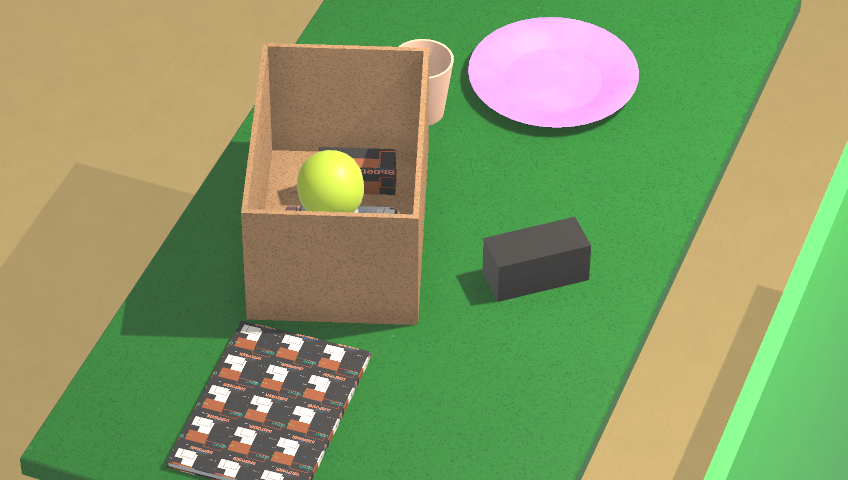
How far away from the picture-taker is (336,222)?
10.527 ft

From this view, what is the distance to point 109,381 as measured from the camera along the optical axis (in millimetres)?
3248

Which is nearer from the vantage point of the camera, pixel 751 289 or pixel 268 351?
pixel 268 351

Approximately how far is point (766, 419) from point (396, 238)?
50.9cm

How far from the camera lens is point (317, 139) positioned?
3.517m

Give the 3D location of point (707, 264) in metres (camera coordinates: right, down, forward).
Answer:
(0.461, 0.040, 4.628)

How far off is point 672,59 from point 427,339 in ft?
1.959

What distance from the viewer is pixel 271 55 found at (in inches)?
134.90

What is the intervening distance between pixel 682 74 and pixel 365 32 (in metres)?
0.415

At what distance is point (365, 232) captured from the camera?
3217 mm

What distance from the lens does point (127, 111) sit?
4.895 metres

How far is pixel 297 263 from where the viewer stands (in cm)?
325.5

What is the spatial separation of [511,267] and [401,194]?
0.738 feet

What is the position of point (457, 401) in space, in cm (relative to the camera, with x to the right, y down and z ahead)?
(3.8, 18.3, 322.8)

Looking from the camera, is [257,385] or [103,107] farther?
[103,107]

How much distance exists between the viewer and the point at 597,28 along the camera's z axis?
3.684 meters

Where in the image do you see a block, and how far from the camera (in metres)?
[536, 259], 3.318 metres

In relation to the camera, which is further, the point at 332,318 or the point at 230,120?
the point at 230,120
